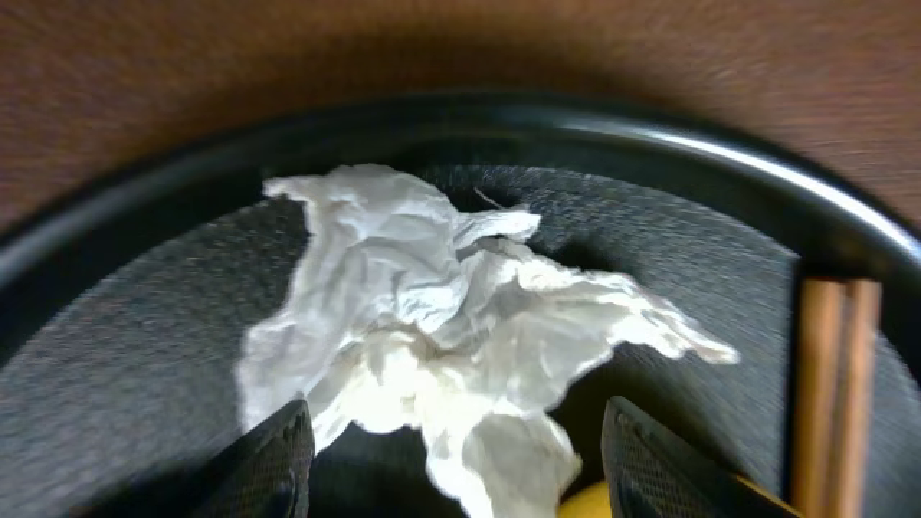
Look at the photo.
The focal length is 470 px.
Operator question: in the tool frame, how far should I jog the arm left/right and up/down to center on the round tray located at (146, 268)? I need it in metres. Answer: left by 0.076 / up by 0.021
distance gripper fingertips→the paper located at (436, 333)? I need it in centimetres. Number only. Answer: 2.3
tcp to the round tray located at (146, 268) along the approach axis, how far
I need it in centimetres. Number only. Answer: 2.9
